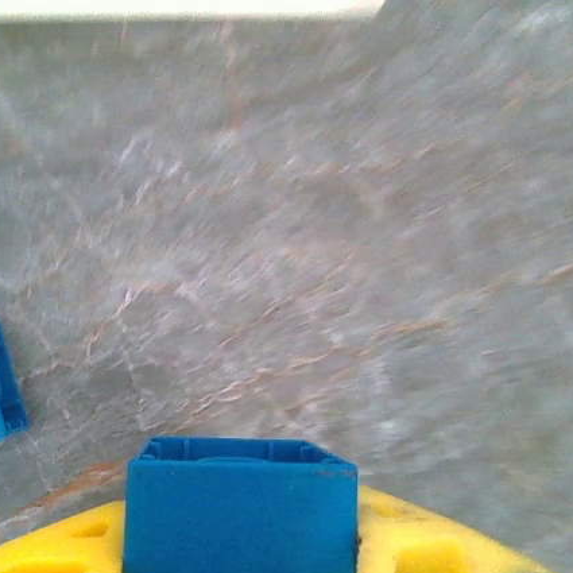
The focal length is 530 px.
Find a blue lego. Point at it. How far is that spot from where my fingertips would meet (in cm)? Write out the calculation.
Where the fingertips would meet: at (241, 521), depth ≈ 9.4 cm
Blue lego: at (248, 522), depth ≈ 7.2 cm
Ahead = object depth - fingertip depth = 7.2 - 9.4 = -2.2 cm
Right of the fingertips ≈ 0.1 cm
Down from the fingertips ≈ -0.8 cm
Total distance = sqrt(ahead^2 + right^2 + down^2) = sqrt((-2.2)^2 + 0.1^2 + (-0.8)^2) = 2.3 cm
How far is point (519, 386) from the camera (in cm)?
17.6
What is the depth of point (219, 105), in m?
0.17
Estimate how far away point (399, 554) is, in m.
0.07
